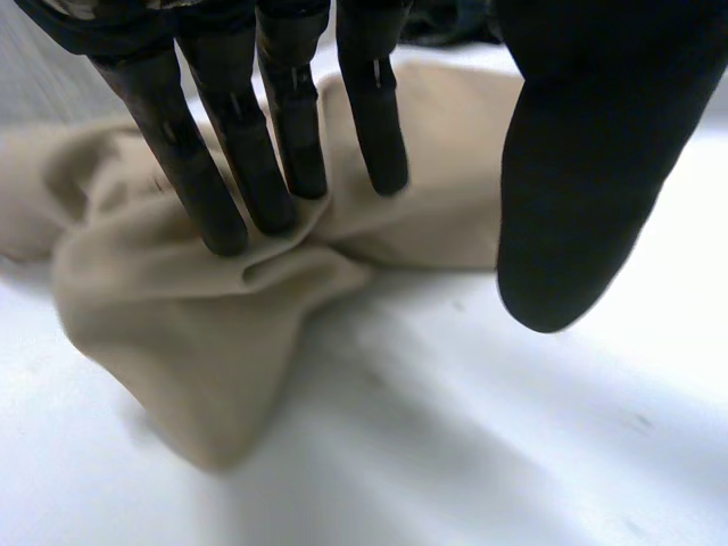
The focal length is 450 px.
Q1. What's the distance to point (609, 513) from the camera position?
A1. Around 0.174 metres.

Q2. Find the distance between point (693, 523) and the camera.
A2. The depth is 0.168 metres.

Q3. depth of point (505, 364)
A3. Close to 0.225 metres.

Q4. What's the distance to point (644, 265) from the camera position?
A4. Approximately 0.255 metres.

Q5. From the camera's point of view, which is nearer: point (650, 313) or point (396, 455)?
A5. That would be point (396, 455).

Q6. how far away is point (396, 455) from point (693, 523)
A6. Close to 0.115 metres.

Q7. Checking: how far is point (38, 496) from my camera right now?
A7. Roughly 0.188 metres from the viewpoint.

